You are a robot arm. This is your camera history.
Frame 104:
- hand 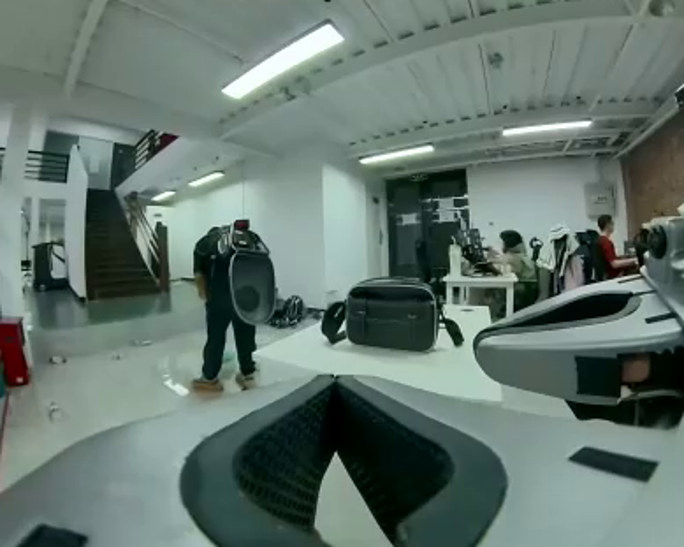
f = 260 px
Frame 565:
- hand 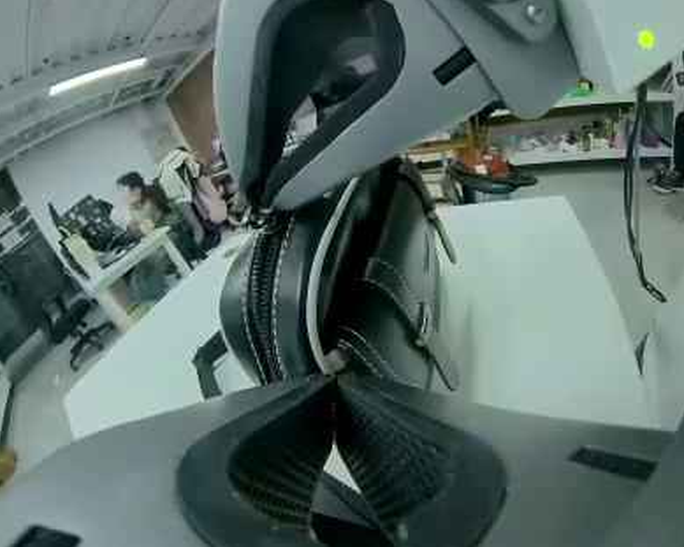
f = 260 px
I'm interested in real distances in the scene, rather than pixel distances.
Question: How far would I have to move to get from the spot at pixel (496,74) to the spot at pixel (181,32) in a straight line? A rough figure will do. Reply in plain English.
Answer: Straight line: 14ft.

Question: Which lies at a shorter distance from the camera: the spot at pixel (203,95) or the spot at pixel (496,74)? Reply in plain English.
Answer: The spot at pixel (496,74) is nearer the lens.

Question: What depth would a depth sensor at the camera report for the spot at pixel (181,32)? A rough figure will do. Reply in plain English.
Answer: Estimated at 7ft.

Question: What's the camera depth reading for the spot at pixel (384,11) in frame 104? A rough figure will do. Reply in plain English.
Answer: I'd estimate 5ft.

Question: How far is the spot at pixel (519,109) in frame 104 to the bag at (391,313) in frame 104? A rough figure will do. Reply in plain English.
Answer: About 12ft.

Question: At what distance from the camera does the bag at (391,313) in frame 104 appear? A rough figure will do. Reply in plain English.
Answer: 2ft from the camera.

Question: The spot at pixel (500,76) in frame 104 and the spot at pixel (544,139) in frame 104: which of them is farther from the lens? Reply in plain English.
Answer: Farther: the spot at pixel (544,139) in frame 104

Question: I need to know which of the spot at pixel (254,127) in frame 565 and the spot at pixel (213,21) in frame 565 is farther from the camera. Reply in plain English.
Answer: That's the spot at pixel (213,21) in frame 565.

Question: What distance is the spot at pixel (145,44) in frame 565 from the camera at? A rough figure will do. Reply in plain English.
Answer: About 7ft from the camera.

